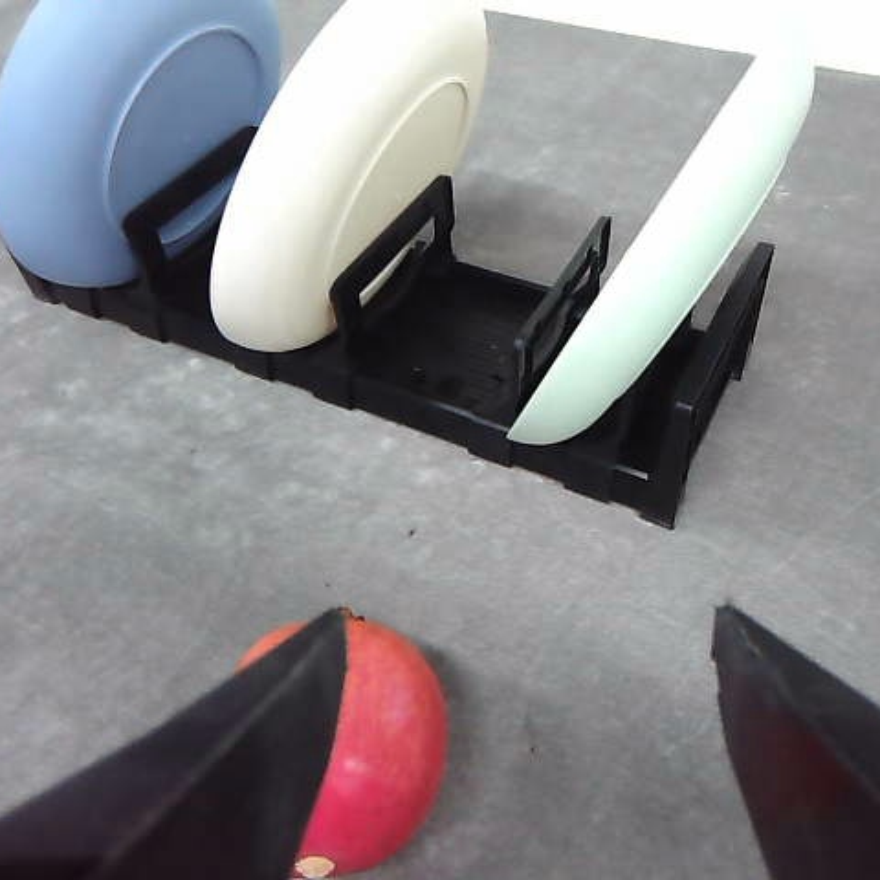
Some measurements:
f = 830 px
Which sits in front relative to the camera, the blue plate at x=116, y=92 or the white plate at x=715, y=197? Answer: The white plate
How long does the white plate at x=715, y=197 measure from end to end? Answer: 15.7 cm
